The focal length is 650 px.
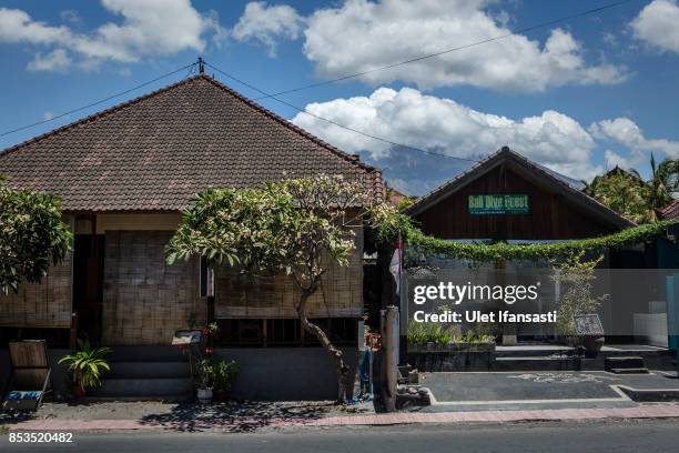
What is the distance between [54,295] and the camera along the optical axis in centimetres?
1360

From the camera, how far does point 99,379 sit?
13.2 metres

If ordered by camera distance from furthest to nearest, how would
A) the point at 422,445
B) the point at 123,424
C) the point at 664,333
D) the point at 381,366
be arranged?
the point at 664,333, the point at 381,366, the point at 123,424, the point at 422,445

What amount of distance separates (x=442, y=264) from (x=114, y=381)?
8223 millimetres

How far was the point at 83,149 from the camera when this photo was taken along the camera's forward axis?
52.0 feet

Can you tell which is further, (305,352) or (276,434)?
(305,352)

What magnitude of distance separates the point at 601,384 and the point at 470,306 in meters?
4.29

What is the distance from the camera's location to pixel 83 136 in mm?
16375

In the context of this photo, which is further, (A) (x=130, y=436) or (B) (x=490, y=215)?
(B) (x=490, y=215)

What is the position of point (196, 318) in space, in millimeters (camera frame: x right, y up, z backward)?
(-3086, -1981, -13984)

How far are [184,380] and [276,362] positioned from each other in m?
1.94

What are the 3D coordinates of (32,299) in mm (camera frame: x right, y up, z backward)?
(-6485, -1536, -13656)

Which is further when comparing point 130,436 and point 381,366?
point 381,366

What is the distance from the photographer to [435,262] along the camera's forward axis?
16.2m

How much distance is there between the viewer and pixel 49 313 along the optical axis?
1360 centimetres

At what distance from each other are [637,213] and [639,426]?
15.5 m

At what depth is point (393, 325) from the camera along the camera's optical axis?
1252 centimetres

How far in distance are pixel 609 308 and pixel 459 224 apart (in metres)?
4.74

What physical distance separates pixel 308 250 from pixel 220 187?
3.15m

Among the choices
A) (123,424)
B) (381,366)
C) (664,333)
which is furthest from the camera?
(664,333)

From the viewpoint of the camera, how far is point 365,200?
13.2 meters

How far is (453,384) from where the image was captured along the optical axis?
13.9 metres

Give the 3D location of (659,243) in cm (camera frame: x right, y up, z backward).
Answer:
(866, -47, -1748)
